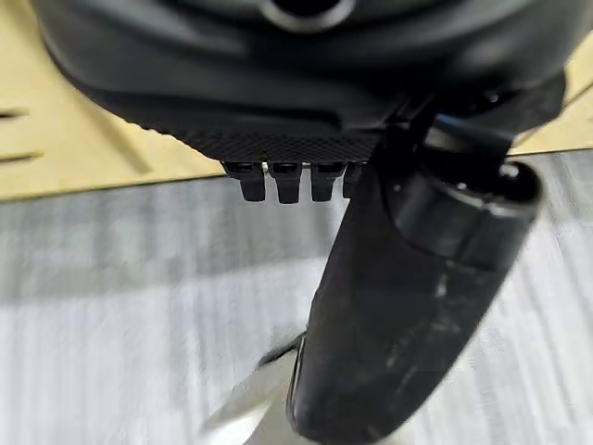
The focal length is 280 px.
the camera and point (379,397) less than 1.3 inches apart?
No.
I want to know how far point (270,95) is from the camera. Roughly is fine.
It's about 2 inches away.
Is point (524,426) more in the foreground than point (355,132)?
No.
